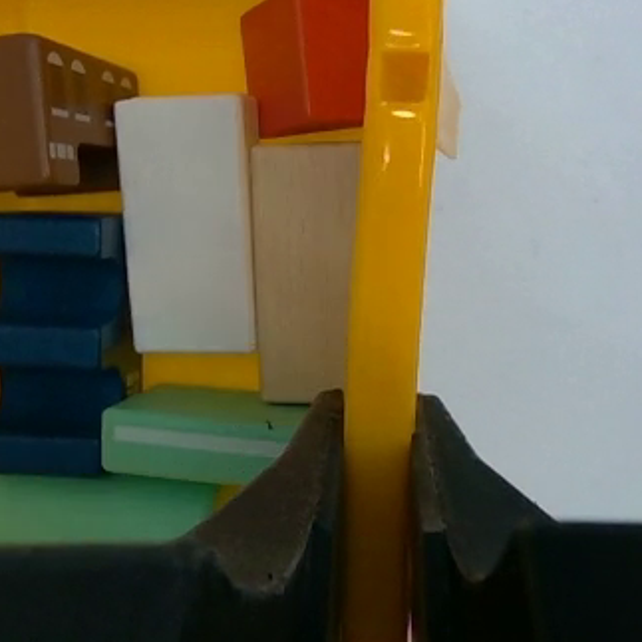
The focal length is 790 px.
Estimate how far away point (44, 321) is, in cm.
18.3
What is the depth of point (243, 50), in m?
0.191
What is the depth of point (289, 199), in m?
0.175
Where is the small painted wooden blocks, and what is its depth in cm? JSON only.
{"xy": [187, 225], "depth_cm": 17.9}
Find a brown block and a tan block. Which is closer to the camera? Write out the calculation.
Brown block: pixel (14, 114), depth ~ 15.4 cm
Tan block: pixel (309, 273), depth ~ 17.7 cm
Depths: 15.4 < 17.7
Closer to the camera: brown block
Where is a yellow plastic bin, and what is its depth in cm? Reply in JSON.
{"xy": [404, 106], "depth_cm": 10.6}
